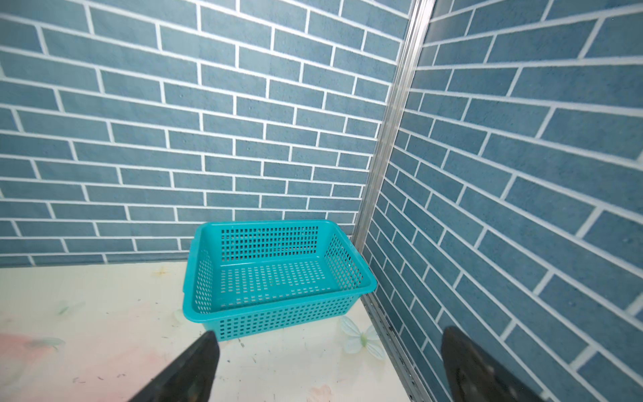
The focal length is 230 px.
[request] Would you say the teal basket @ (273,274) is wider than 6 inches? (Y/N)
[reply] Y
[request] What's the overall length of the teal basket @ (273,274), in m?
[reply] 0.356
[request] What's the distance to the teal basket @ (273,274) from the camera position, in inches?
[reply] 22.7
